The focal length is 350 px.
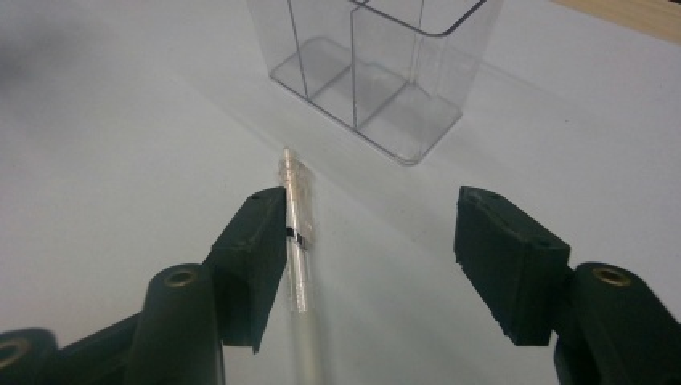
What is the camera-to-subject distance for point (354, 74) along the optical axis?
17.6 centimetres

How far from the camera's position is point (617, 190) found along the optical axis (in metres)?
0.19

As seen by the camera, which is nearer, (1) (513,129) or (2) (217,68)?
(1) (513,129)

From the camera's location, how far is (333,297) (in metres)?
0.17

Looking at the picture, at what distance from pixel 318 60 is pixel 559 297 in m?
0.16

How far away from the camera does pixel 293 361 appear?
152mm

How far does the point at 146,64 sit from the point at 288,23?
0.465 feet

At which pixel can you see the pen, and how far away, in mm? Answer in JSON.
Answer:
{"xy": [301, 241], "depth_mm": 181}

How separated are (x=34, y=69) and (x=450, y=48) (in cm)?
31.2

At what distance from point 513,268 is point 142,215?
0.19 m

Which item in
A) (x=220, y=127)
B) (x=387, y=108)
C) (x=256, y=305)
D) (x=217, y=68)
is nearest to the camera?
(x=256, y=305)

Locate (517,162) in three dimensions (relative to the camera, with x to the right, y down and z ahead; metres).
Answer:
(0.102, -0.017, 0.199)

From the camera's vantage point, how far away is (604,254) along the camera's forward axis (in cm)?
17.0

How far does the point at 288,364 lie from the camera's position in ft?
0.50

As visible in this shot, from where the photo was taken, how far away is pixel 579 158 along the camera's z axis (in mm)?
199

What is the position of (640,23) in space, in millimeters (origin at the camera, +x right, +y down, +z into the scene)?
(252, -142, 292)

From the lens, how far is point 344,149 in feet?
0.69

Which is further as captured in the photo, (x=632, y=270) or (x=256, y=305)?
(x=632, y=270)
